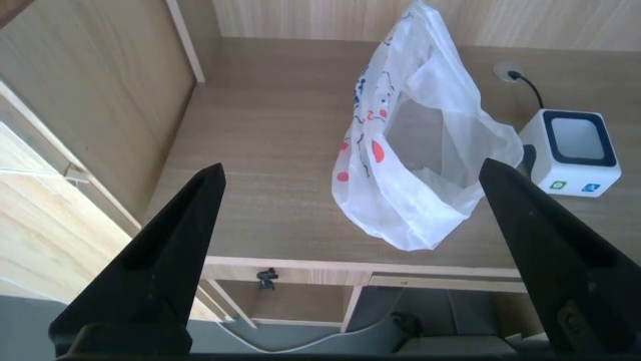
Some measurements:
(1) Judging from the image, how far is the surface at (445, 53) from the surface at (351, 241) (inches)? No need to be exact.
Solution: Estimated: 13in.
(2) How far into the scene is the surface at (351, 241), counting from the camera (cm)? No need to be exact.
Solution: I'd say 43cm.
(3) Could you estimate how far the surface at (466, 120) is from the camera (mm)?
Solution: 514mm or so.
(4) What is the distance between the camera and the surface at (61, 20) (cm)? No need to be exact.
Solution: It's roughly 32cm from the lens.
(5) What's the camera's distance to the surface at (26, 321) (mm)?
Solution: The depth is 1051mm.
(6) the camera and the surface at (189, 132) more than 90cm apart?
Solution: No
